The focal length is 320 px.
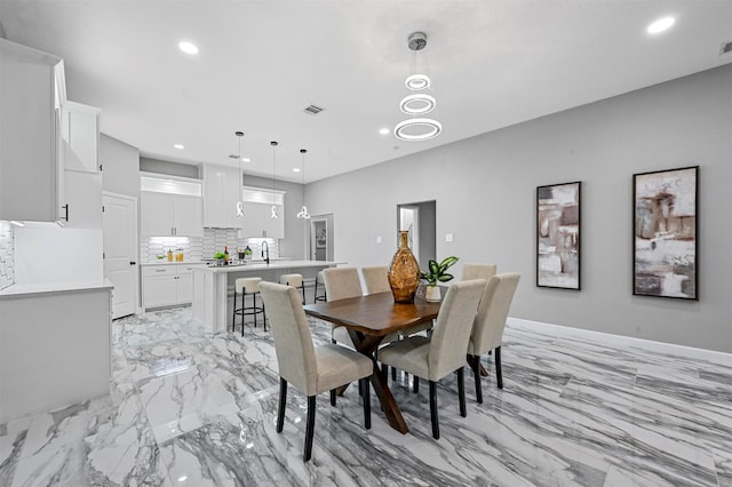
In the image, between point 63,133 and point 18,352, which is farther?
point 63,133

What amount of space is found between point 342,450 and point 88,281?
2.68 metres

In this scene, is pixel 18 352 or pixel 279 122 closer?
pixel 18 352

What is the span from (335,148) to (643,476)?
5.23 meters

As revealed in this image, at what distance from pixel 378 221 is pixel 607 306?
408 cm

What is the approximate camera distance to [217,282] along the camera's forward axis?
14.4 feet

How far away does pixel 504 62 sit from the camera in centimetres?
296

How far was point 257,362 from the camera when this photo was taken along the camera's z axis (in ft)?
10.6

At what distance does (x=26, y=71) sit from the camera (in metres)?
2.12

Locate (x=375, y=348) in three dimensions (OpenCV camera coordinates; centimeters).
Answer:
(7, 73, 221)

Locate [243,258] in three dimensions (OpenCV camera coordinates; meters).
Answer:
(-2.31, 0.29, 6.00)

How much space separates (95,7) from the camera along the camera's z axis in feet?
7.41

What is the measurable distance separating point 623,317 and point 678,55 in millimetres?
2685

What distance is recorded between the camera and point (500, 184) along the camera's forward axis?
4742 mm

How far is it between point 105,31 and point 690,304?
5.91 m

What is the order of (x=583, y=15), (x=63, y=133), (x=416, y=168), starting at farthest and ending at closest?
(x=416, y=168) → (x=63, y=133) → (x=583, y=15)

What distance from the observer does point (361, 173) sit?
7016mm

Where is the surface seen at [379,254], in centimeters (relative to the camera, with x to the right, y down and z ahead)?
(27, 23, 663)

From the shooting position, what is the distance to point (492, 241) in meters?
4.83

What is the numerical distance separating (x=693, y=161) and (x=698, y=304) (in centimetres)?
146

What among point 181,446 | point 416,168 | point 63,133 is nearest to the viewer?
point 181,446

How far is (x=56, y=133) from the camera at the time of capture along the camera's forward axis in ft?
7.46
